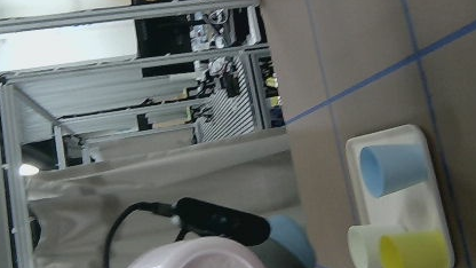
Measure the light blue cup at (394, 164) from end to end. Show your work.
Physical size ~ 9.6 cm
Edge pixels: (361, 175), (422, 155)
Apparent size = sqrt((422 - 361)**2 + (175 - 155)**2) = 64 px
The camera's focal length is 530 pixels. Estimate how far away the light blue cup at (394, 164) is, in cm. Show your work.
Distance from the camera = focal length * physical size / apparent size = 530 * 9.6 / 64 = 79.5 cm
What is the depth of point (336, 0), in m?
1.02
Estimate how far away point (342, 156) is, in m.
1.11
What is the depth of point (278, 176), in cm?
208.7
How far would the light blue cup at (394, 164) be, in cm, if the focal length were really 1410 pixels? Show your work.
Distance from the camera = focal length * physical size / apparent size = 1410 * 9.6 / 64 = 211.5 cm
